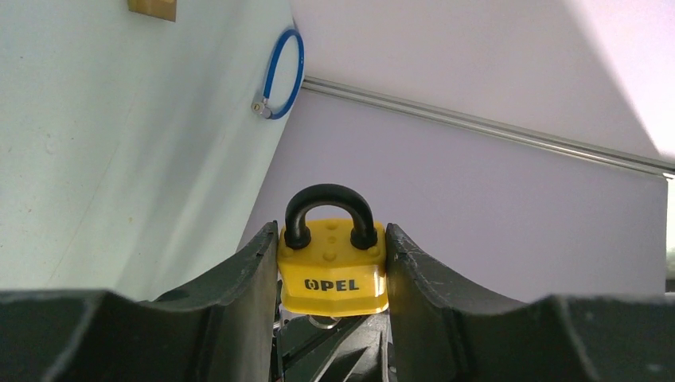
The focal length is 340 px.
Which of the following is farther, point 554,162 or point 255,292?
point 554,162

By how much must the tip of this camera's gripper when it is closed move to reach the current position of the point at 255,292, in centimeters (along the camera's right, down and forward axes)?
(-2.1, 0.8, -5.8)

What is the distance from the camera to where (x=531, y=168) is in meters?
0.843

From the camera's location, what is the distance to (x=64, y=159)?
0.298m

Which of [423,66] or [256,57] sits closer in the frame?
[256,57]

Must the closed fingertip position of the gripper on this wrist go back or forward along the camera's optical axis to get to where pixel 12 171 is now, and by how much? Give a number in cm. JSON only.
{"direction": "forward", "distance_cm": 11.1}

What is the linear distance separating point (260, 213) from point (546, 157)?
722 millimetres

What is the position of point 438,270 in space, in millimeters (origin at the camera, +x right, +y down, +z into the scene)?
(28, 22, 95)

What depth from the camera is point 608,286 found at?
0.755m

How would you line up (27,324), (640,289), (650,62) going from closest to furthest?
(27,324), (650,62), (640,289)

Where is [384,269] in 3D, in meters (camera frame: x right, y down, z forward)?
(0.017, 0.031, 0.136)

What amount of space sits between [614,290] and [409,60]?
2.228ft

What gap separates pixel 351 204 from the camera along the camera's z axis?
0.125m

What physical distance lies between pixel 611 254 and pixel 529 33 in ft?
1.779

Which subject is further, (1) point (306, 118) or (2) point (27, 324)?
(1) point (306, 118)

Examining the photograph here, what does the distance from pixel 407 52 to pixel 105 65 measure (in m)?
0.568

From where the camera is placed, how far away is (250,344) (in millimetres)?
86

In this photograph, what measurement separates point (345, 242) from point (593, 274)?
2.823ft

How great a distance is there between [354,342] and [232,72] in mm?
470

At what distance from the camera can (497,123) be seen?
2.849 feet

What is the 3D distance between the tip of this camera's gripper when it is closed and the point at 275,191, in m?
0.711

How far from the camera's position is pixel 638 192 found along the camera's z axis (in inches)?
32.13

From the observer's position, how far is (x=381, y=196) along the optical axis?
0.832 metres

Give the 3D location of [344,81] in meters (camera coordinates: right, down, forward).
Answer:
(0.011, -0.283, 0.882)

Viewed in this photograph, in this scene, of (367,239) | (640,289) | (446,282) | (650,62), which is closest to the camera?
(446,282)

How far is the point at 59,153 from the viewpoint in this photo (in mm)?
292

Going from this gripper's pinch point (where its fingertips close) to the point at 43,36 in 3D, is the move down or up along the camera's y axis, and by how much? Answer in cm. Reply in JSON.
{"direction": "up", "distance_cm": 13.6}
